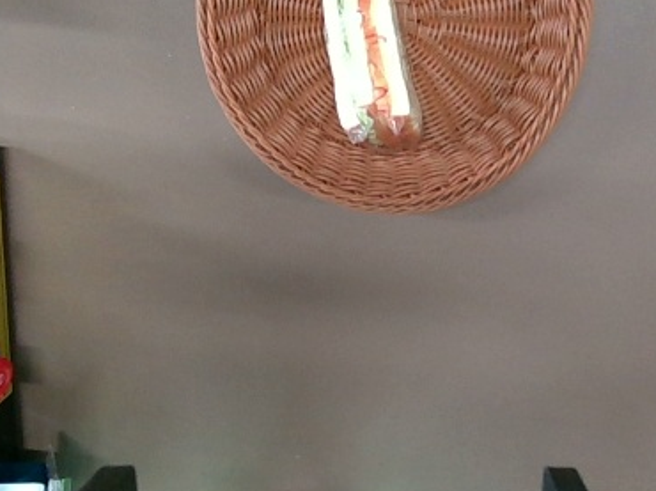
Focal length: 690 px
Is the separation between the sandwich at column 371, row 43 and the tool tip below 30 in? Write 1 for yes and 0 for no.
1

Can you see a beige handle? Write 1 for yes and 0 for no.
0

